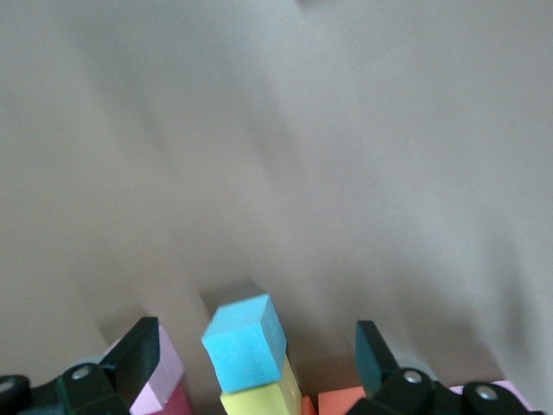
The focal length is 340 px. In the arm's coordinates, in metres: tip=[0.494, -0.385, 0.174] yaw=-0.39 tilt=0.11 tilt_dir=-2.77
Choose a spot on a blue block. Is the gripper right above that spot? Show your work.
Blue block: pixel (244, 339)
Going straight down, the gripper lands at: (283, 242)
Gap right in the image ≈ -0.032 m
Gap up in the image ≈ -0.073 m
Image right, in the arm's axes = (cos(yaw), sin(yaw)) = (cos(-0.39), sin(-0.39)) = (0.925, -0.380)
Image up, in the arm's axes = (-sin(yaw), cos(yaw)) = (0.380, 0.925)
Move = gap right · image right + gap up · image up = -0.032 · (0.925, -0.380) + (-0.073) · (0.380, 0.925) = (-0.057, -0.055) m
Goal = tip + move = (0.494, -0.385) + (-0.057, -0.055) = (0.437, -0.440) m
Length of the move = √((-0.057)² + (-0.055)²) = 0.079 m
Lined up (within 0.02 m)? 0.079 ≥ 0.02, so no
